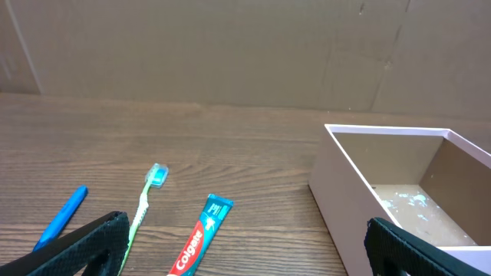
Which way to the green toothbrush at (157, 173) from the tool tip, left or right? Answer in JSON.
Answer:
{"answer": "left"}
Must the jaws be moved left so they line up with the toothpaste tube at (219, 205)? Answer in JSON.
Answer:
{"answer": true}
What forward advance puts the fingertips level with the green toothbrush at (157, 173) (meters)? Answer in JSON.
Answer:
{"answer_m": 0.228}
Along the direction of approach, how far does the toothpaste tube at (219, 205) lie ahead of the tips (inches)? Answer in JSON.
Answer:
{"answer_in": 6.9}
